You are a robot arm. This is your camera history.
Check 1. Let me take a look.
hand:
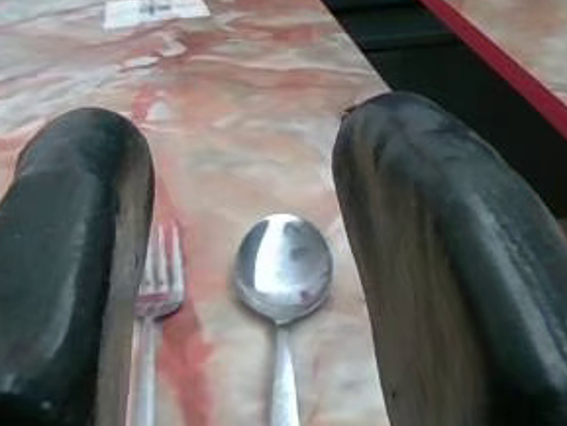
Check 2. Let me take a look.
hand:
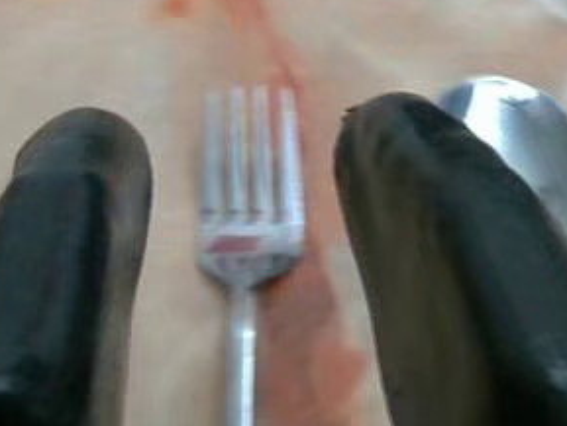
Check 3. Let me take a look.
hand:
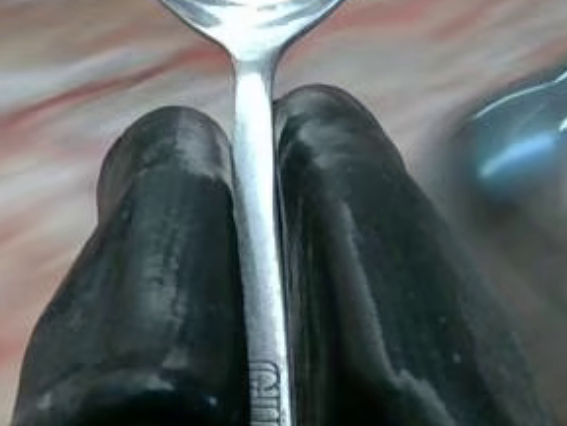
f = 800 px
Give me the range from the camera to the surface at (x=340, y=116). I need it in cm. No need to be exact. 10 cm
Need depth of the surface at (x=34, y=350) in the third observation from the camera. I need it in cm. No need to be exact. 7 cm
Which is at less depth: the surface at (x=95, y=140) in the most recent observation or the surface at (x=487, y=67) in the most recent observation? the surface at (x=95, y=140) in the most recent observation
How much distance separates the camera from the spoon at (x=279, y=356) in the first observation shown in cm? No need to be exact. 29 cm
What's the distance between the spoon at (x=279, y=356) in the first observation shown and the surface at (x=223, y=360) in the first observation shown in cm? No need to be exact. 2 cm
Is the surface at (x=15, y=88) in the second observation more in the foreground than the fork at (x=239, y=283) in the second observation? nope
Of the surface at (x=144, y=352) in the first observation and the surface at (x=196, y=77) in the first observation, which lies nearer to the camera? the surface at (x=144, y=352) in the first observation
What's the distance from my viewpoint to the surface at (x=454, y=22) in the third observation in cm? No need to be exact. 48 cm
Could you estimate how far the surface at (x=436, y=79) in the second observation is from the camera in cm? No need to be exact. 22 cm
